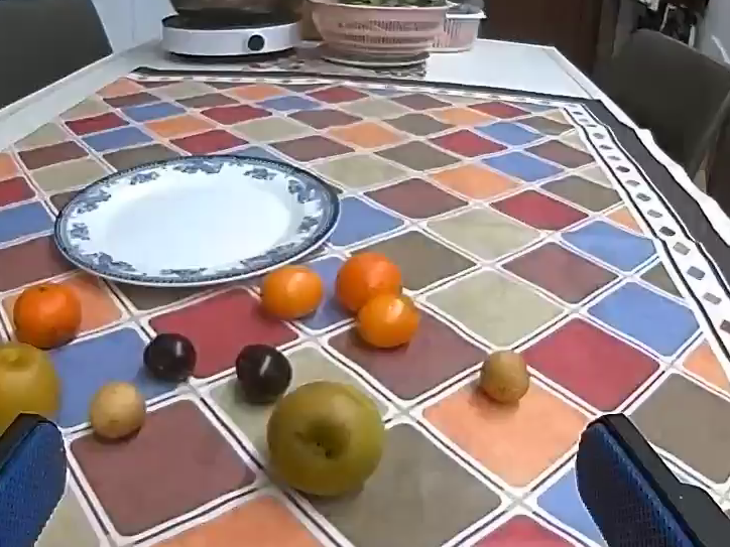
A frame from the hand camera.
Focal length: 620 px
- Measuring in pixels up from the bottom edge of the photo, is the yellow-green round fruit @ (326, 437) at a greater height than the large round orange @ (371, 273)?
- No
- If a depth image from this camera shows near things brighter, would the large round orange @ (371, 273) appear darker than the yellow-green round fruit @ (326, 437)?
- Yes
